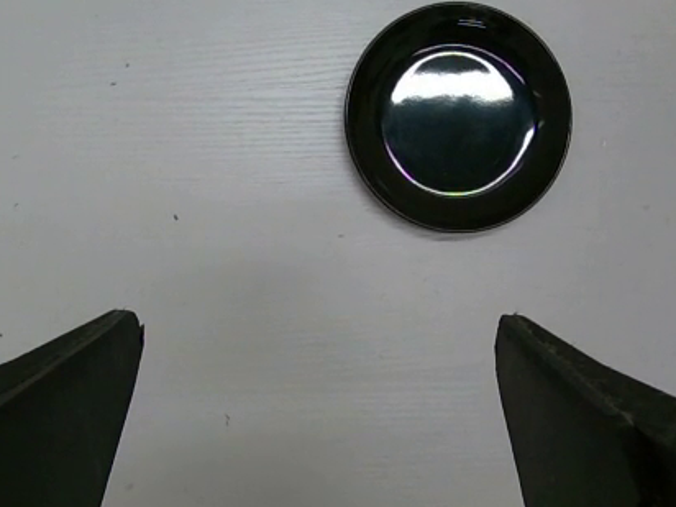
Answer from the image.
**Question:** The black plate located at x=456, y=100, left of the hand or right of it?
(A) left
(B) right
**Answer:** B

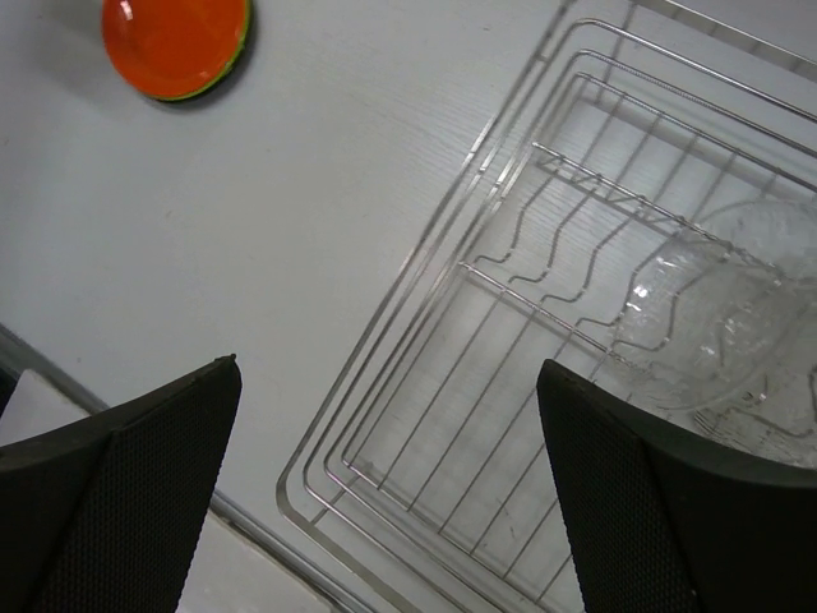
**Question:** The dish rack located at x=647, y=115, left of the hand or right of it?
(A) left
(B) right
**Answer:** B

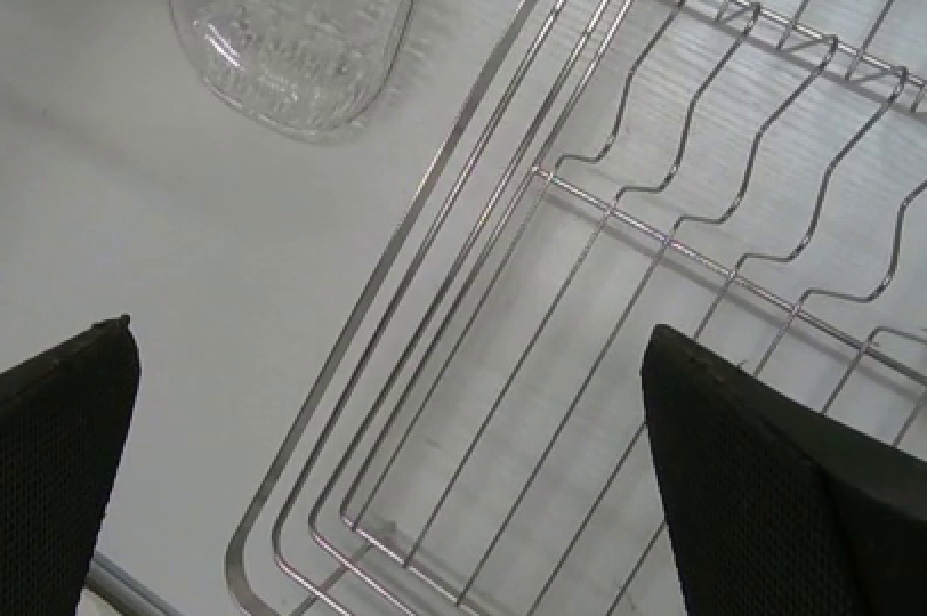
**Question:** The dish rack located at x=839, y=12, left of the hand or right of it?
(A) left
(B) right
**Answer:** B

